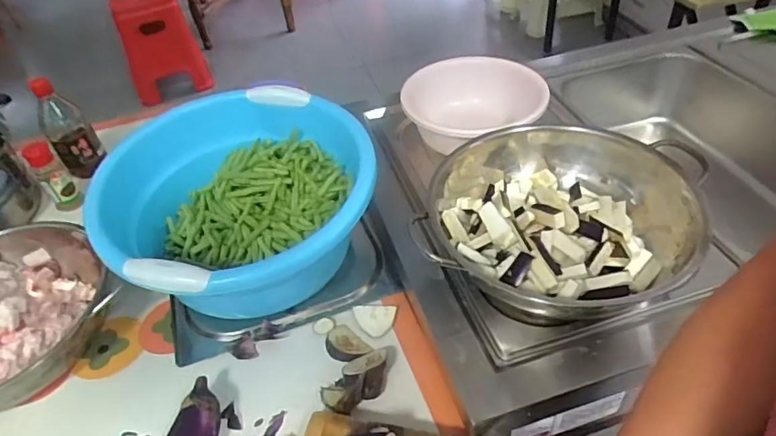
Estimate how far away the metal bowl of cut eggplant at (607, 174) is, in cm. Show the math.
Edge pixels: (428, 223), (708, 223)
Real span ≈ 35.8 cm
Span in pixels = 708 - 428 = 280 px
Focal length ≈ 520 px
Depth = focal length * real span / span in pixels = 520 * 35.8 / 280 = 66.5 cm
